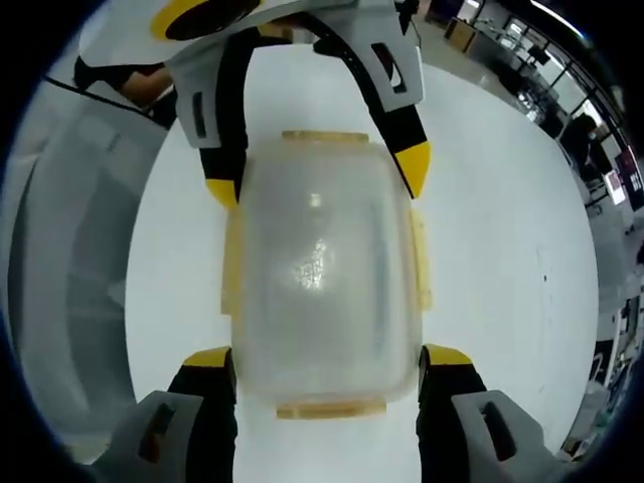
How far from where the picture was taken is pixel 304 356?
0.408 feet

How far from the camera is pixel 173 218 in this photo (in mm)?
186

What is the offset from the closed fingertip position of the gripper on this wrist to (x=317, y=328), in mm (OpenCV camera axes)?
(-16, -2, 3)

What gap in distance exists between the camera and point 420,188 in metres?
0.122

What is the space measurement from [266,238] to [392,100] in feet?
0.383

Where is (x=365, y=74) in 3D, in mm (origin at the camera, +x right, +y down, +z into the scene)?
(19, -78, 73)

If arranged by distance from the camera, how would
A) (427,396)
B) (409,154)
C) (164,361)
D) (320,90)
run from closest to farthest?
(427,396)
(409,154)
(164,361)
(320,90)

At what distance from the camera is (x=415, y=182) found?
11.9cm

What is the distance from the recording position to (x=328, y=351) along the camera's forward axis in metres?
0.125

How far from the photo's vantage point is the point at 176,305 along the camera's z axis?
0.165 metres

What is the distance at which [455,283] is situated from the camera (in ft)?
0.623

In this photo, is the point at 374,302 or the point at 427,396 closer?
the point at 427,396

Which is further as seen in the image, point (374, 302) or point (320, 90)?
point (320, 90)

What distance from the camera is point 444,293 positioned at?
0.186m

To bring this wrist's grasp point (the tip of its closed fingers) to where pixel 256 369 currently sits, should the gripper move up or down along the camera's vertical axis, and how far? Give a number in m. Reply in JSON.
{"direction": "down", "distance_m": 0.027}

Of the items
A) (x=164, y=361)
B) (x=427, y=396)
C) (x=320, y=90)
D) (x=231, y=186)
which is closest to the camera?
(x=427, y=396)

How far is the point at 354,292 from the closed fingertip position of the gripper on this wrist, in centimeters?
2.8

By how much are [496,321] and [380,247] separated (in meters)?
0.192

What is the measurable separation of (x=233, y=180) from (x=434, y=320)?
8.20 inches

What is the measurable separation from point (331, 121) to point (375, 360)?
0.256m

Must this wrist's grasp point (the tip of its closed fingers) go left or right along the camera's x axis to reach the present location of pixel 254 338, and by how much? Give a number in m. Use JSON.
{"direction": "left", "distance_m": 0.057}

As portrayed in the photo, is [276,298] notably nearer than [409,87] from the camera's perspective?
No

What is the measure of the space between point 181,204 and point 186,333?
0.439 ft

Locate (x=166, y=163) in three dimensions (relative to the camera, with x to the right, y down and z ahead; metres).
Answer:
(-0.203, -0.107, 0.204)

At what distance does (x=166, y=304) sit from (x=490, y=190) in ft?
1.384

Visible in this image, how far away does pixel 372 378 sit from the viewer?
0.118 metres

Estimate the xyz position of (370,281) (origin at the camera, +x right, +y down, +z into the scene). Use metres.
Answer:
(0.032, 0.024, 0.141)
